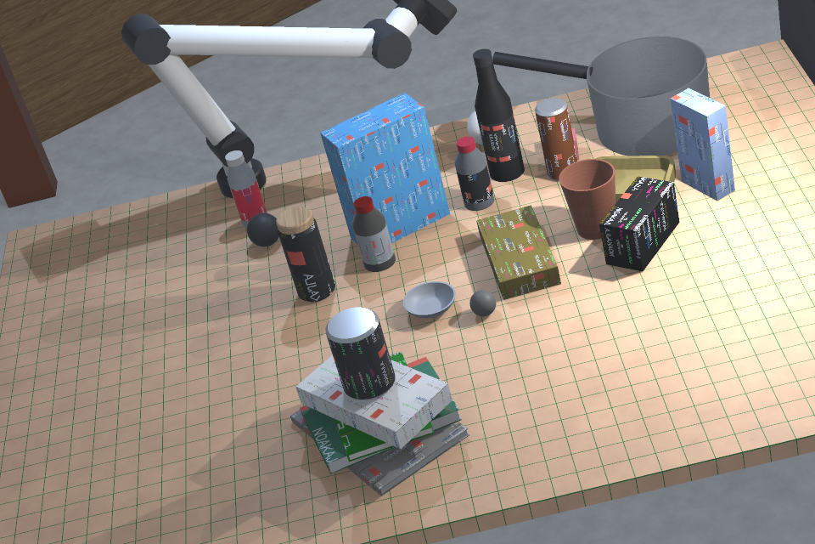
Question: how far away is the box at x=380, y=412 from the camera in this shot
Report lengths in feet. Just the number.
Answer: 7.0

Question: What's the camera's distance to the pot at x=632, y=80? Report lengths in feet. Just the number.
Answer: 9.0

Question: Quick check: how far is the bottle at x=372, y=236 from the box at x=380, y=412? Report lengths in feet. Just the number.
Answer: 1.4

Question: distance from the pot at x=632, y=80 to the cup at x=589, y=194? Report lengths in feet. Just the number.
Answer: 1.4

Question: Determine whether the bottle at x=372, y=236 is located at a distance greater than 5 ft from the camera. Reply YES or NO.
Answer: YES.

